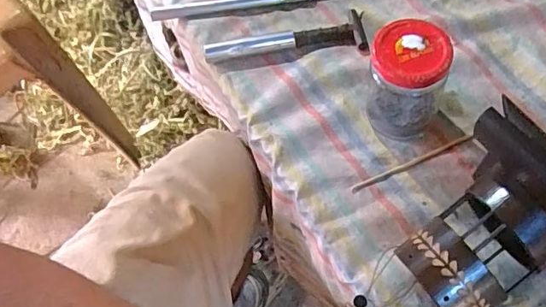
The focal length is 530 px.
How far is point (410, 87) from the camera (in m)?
0.433
